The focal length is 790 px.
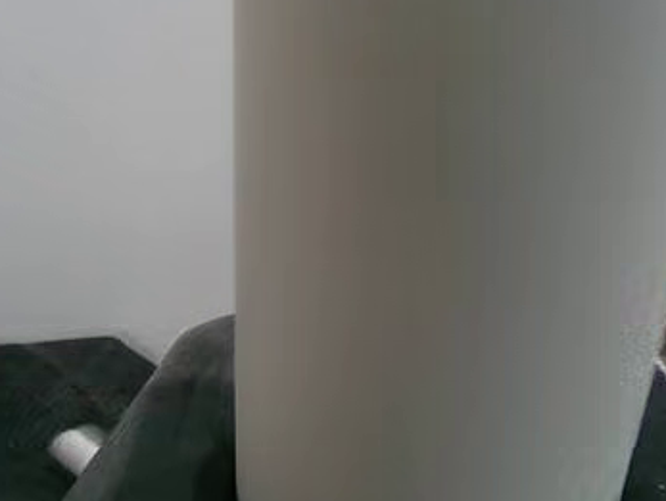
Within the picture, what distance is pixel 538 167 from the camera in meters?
0.061

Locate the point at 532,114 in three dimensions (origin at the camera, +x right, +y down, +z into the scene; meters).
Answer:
(0.015, -0.010, 0.061)

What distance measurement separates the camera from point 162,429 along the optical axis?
62 mm

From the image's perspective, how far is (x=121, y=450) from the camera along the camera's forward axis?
61mm

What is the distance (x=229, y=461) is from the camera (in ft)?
0.198

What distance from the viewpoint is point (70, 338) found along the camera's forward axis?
80.8 cm

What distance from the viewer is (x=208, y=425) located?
6.2cm

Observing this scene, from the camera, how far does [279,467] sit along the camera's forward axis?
0.058 meters

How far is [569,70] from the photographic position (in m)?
0.060

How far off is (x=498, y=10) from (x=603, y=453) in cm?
3.4

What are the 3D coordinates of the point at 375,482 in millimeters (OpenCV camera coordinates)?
(3, 17, 55)

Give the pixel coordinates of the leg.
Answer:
[465, 313]
